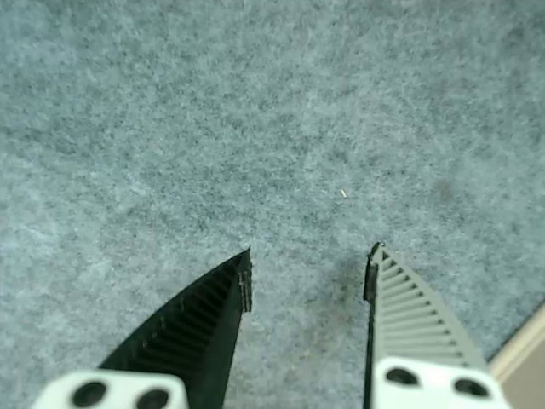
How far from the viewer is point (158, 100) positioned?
123 mm

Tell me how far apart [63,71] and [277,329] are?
11.2 cm

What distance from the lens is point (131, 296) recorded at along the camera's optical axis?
0.447 ft

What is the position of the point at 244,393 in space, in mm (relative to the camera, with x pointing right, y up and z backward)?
(-10, -71, -146)

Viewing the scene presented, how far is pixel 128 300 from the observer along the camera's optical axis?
13.6 cm

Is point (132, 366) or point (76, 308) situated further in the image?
point (76, 308)

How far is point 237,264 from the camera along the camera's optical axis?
0.117 metres

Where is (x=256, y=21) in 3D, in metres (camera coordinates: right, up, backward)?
(-0.005, 0.057, -0.119)

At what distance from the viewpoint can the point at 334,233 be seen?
134 millimetres

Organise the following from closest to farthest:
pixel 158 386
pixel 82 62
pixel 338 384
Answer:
1. pixel 158 386
2. pixel 82 62
3. pixel 338 384

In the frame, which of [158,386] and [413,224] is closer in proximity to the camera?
[158,386]

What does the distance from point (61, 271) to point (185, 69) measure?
81 millimetres

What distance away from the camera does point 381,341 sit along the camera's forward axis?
3.33 inches

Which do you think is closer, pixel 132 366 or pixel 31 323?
pixel 132 366

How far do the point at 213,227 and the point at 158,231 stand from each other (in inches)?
0.73

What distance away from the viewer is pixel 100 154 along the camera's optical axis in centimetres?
12.6

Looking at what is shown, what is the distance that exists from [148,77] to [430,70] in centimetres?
9.0

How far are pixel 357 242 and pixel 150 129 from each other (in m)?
0.079

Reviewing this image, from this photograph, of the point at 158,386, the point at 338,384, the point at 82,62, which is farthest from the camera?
the point at 338,384

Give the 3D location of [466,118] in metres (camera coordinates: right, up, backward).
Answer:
(0.064, 0.029, -0.127)

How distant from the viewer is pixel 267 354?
14.3cm

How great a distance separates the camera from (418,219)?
0.439ft
